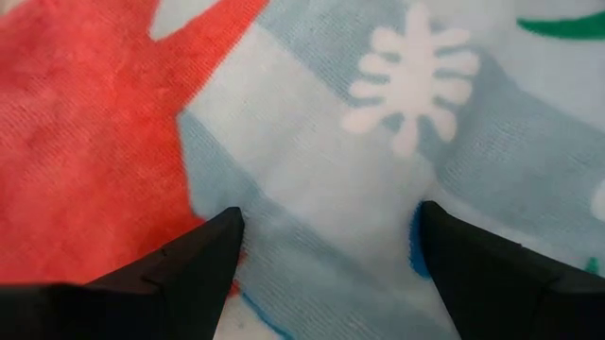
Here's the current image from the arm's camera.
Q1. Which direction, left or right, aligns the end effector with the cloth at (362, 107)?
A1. Right

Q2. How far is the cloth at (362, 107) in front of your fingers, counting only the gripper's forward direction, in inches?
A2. Approximately 0.6 in

